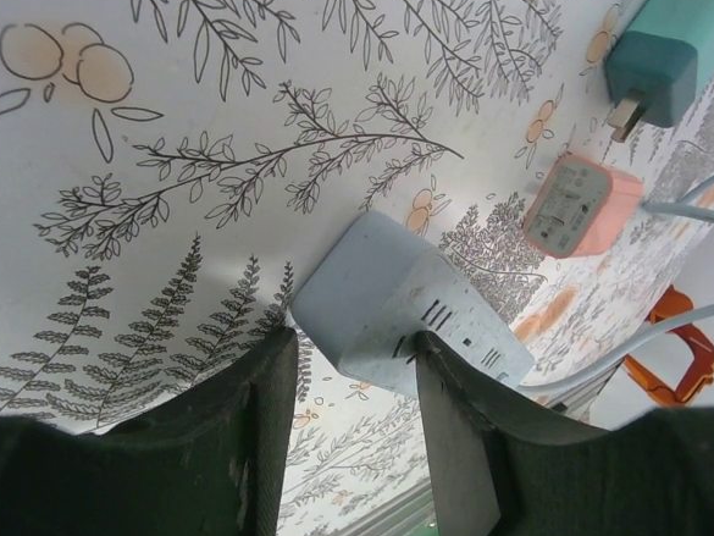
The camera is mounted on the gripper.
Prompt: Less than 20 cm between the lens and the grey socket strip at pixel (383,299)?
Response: Yes.

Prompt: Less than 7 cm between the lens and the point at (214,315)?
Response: No.

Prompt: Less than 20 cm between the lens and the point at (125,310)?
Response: Yes.

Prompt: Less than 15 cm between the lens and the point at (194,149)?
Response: Yes.

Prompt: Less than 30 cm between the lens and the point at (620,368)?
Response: No.

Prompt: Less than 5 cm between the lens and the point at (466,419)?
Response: No.

